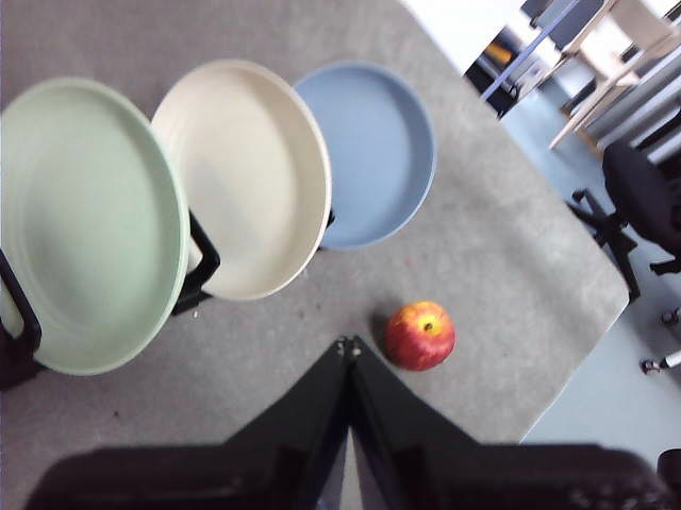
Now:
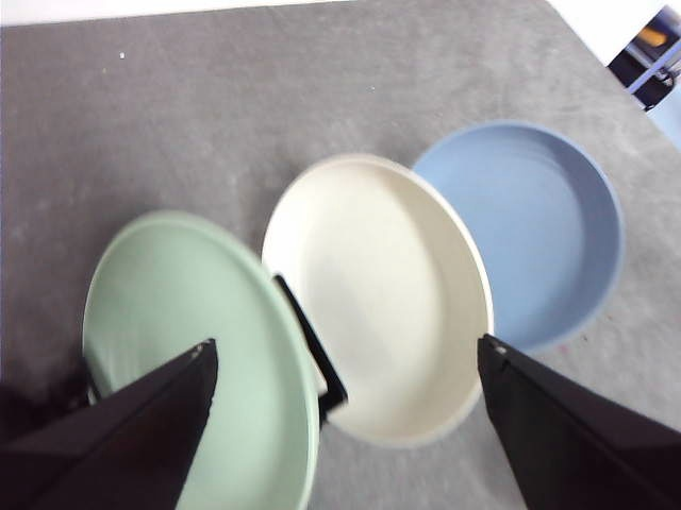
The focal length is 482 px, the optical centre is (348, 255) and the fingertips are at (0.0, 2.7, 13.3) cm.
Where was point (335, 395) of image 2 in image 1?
[209, 261]
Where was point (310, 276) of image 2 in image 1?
[189, 169]
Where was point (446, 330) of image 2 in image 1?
[299, 211]
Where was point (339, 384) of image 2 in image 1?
[213, 249]
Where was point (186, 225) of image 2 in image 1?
[86, 86]
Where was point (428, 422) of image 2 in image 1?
[285, 278]
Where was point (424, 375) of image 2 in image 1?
[282, 241]
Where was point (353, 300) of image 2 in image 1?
[227, 188]
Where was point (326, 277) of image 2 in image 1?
[203, 170]
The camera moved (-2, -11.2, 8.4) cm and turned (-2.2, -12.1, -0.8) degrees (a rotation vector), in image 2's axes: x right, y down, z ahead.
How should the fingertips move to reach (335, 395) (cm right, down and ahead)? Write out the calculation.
In image 1: (209, 261)
Lens distortion: small
With the camera's turn undone = (209, 261) rotated by (2.2, 12.1, 0.8) degrees = (314, 241)
Shift in y = 241 - 395 = -154 px
Pixels from centre = 241 - 255 = -14 px
Depth = (focal length * move down - pixels from centre * move ahead) / shift = (482 * (-11.2) - (-14) * 8.4) / (-154) = (-5398.4 - (-117.6)) / (-154) = -5280.8 / (-154) = 34.3 cm
Right of the camera = (x - centre x) * depth / focal length = (335 - 348) * 34.3 / 482 = -0.9 cm
Down from the camera = (y - centre y) * depth / focal length = (395 - 255) * 34.3 / 482 = 10.0 cm
From the fingertips = (right, down, depth) - fingertips = (-0.9, 10.0, 34.3) - (0.0, 2.7, 13.3) = (-0.9, 7.3, 21.0) cm
Between the fingers? no
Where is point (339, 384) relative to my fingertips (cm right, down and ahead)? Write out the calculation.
In image 1: (213, 249)
Lens distortion: small
With the camera's turn undone = (213, 249) rotated by (2.2, 12.1, 0.8) degrees = (318, 230)
Shift in y = 230 - 384 = -154 px
Pixels from centre = 230 - 255 = -25 px
Depth = (focal length * move down - pixels from centre * move ahead) / shift = (482 * (-11.2) - (-25) * 8.4) / (-154) = (-5398.4 - (-210)) / (-154) = -5188.4 / (-154) = 33.7 cm
Right of the camera = (x - centre x) * depth / focal length = (339 - 348) * 33.7 / 482 = -0.6 cm
Down from the camera = (y - centre y) * depth / focal length = (384 - 255) * 33.7 / 482 = 9.0 cm
From the fingertips = (right, down, depth) - fingertips = (-0.6, 9.0, 33.7) - (0.0, 2.7, 13.3) = (-0.6, 6.3, 20.4) cm
Between the fingers? no
